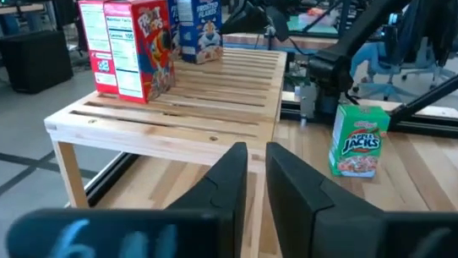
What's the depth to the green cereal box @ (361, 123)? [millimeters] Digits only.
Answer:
443
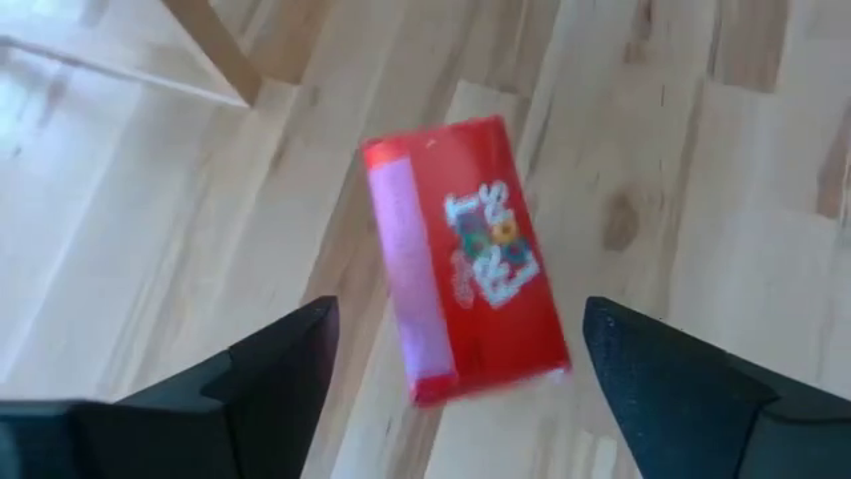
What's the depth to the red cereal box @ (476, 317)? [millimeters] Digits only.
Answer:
105
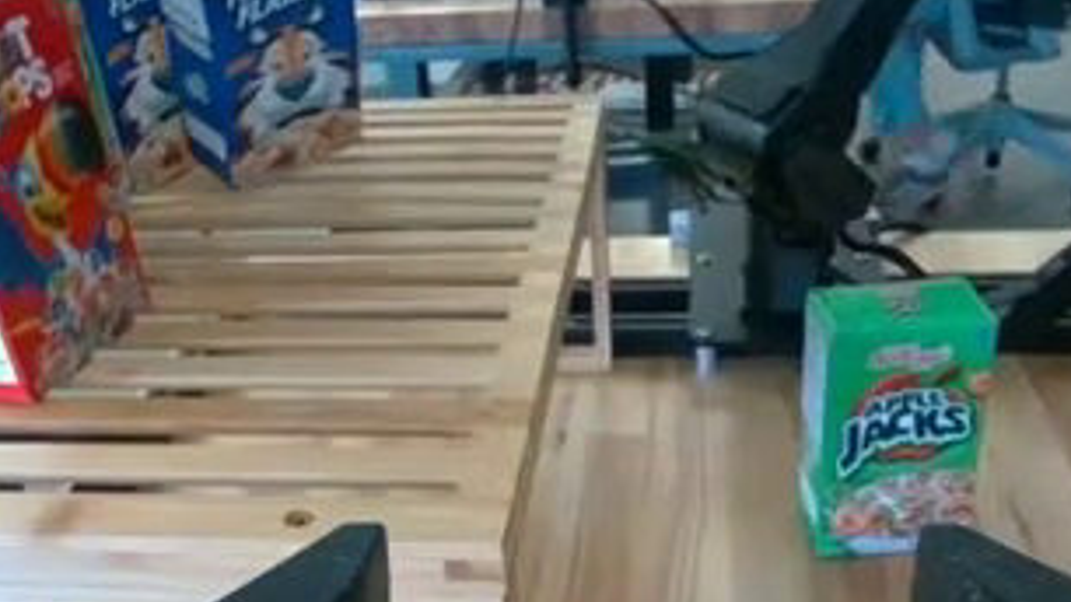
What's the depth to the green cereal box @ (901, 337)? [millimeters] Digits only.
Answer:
480
